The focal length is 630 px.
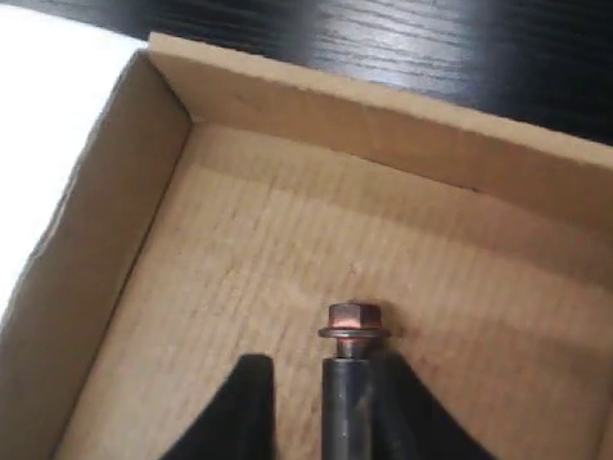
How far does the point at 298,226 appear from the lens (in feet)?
0.656

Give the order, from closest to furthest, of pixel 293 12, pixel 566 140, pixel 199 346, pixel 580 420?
pixel 566 140 < pixel 580 420 < pixel 199 346 < pixel 293 12

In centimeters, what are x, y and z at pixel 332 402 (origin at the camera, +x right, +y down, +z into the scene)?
(0.7, 4.7, 17.1)

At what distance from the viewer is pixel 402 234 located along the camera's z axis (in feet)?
0.630

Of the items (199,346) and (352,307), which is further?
(199,346)

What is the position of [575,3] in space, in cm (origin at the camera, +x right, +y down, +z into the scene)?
(8.6, -7.2, 20.1)

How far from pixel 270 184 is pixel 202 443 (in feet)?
0.418

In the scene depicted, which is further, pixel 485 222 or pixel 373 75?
pixel 373 75

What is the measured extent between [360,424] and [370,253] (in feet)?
0.168

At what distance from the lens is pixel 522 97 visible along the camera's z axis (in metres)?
0.197

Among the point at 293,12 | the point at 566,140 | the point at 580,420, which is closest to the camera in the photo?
the point at 566,140

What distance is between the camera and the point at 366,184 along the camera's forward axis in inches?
7.77

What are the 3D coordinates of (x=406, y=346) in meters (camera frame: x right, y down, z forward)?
(0.029, 0.034, 0.185)

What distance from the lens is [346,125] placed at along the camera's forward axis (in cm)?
17.8

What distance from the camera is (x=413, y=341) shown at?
7.27 inches

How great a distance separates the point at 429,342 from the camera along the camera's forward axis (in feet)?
0.602

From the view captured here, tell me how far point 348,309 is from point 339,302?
14 millimetres

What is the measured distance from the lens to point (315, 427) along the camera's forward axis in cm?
18.5

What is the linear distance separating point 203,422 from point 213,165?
0.130 metres

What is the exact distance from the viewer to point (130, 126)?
0.189 meters

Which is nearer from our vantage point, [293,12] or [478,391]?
[478,391]

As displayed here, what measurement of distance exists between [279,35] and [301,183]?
0.185 ft

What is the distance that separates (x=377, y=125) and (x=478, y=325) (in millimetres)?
65
